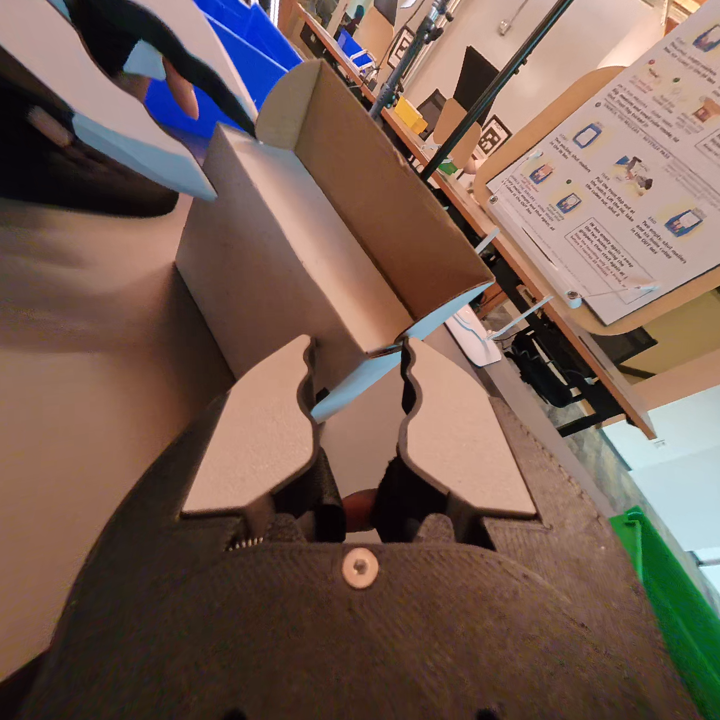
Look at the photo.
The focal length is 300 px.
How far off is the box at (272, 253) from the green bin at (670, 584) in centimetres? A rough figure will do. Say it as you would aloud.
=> Forty-one centimetres
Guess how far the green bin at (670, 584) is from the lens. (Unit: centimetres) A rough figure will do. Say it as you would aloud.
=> Twenty-six centimetres
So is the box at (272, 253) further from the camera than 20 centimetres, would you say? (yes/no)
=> No
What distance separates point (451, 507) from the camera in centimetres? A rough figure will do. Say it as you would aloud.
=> Six centimetres
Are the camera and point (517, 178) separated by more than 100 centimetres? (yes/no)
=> No
